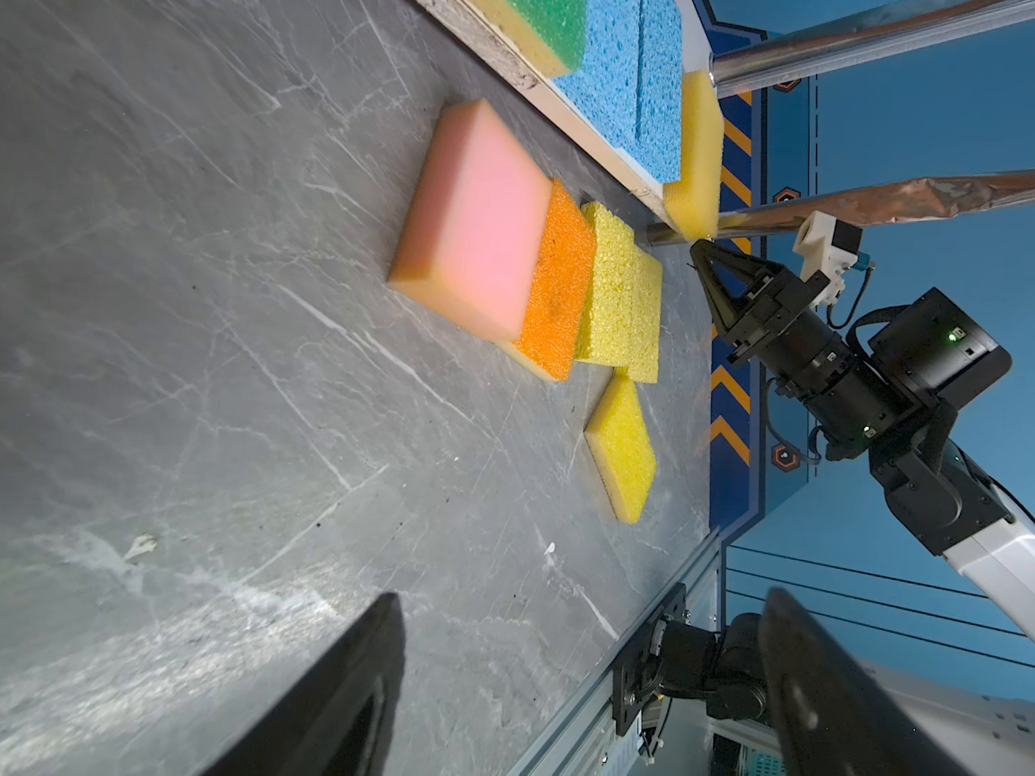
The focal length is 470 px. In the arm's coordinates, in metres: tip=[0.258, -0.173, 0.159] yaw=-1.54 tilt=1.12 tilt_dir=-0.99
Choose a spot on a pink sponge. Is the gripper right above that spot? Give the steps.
Pink sponge: at (464, 264)
Spot straight below the gripper: (215, 510)
Gap right in the picture ≈ 0.089 m
Gap up in the picture ≈ 0.093 m
Picture right, in the arm's axes = (cos(yaw), sin(yaw)) = (cos(-1.54), sin(-1.54)) = (0.031, -1.000)
Picture up, in the arm's axes = (-sin(yaw), cos(yaw)) = (1.000, 0.031)
Move = gap right × picture right + gap up × picture up = 0.089 × (0.031, -1.000) + 0.093 × (1.000, 0.031) = (0.096, -0.086) m
Target = tip + move = (0.258, -0.173) + (0.096, -0.086) = (0.354, -0.259) m
Length of the move = √(0.096² + (-0.086)²) = 0.129 m
Lined up (within 0.02 m)? 0.129 ≥ 0.02, so no
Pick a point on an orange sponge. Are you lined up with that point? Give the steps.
Orange sponge: at (543, 351)
Spot straight below the gripper: (215, 510)
Gap right in the picture ≈ 0.173 m
Gap up in the picture ≈ 0.056 m
Picture right, in the arm's axes = (cos(yaw), sin(yaw)) = (cos(-1.54), sin(-1.54)) = (0.031, -1.000)
Picture up, in the arm's axes = (-sin(yaw), cos(yaw)) = (1.000, 0.031)
Move = gap right × picture right + gap up × picture up = 0.173 × (0.031, -1.000) + 0.056 × (1.000, 0.031) = (0.061, -0.171) m
Target = tip + move = (0.258, -0.173) + (0.061, -0.171) = (0.319, -0.344) m
Length of the move = √(0.061² + (-0.171)²) = 0.182 m
Lined up (within 0.02 m)? 0.182 ≥ 0.02, so no
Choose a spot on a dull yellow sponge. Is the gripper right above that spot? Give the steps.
Dull yellow sponge: at (604, 331)
Spot straight below the gripper: (215, 510)
Gap right in the picture ≈ 0.265 m
Gap up in the picture ≈ 0.073 m
Picture right, in the arm's axes = (cos(yaw), sin(yaw)) = (cos(-1.54), sin(-1.54)) = (0.031, -1.000)
Picture up, in the arm's axes = (-sin(yaw), cos(yaw)) = (1.000, 0.031)
Move = gap right × picture right + gap up × picture up = 0.265 × (0.031, -1.000) + 0.073 × (1.000, 0.031) = (0.081, -0.263) m
Target = tip + move = (0.258, -0.173) + (0.081, -0.263) = (0.339, -0.436) m
Length of the move = √(0.081² + (-0.263)²) = 0.275 m
Lined up (within 0.02 m)? 0.275 ≥ 0.02, so no
